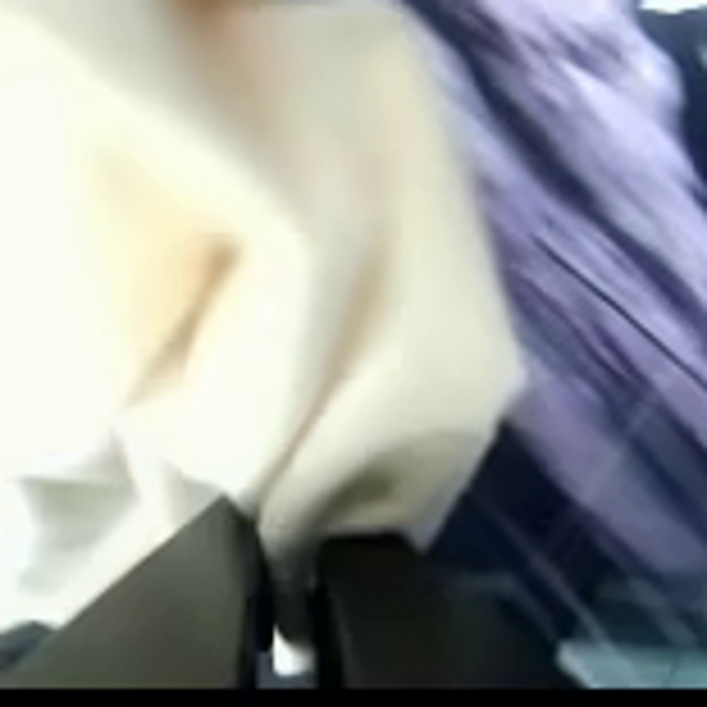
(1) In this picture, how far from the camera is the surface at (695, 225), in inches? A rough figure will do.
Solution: Approximately 6 in.
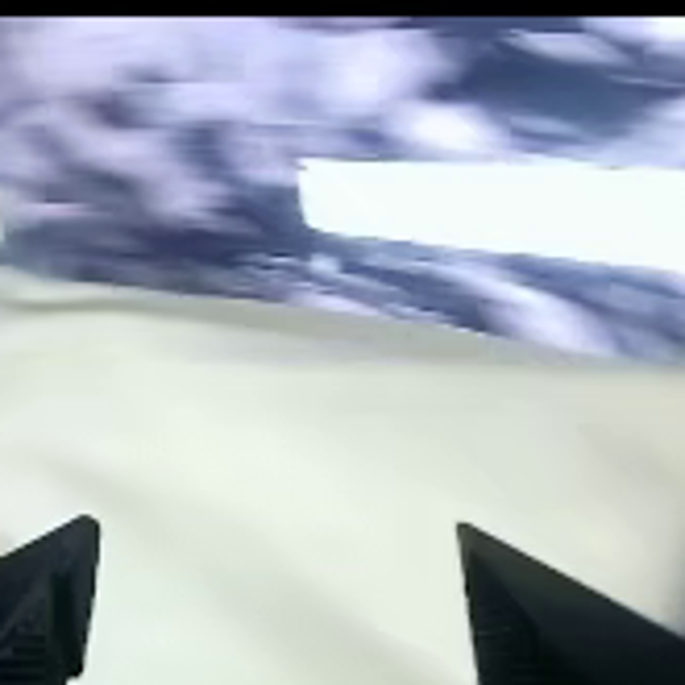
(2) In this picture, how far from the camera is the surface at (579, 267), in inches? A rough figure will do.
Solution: Approximately 10 in.
